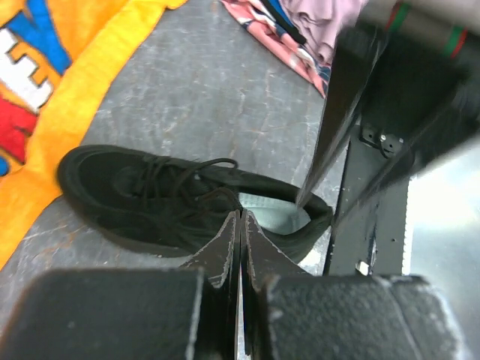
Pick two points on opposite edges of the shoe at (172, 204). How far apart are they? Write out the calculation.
Physical span ≈ 25.0 cm
Edge pixels: (64, 192), (330, 222)
Span in pixels = √((330 − 64)² + (222 − 192)²) = 268 px
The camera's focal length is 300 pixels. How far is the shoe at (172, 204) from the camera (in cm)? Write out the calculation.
Depth = focal length × physical span / span in pixels = 300 × 25.0 / 268 = 28.0 cm
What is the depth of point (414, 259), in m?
0.428
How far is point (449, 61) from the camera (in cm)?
11.8
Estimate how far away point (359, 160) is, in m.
0.455
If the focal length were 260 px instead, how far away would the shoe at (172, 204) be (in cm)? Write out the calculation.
Depth = focal length × physical span / span in pixels = 260 × 25.0 / 268 = 24.3 cm
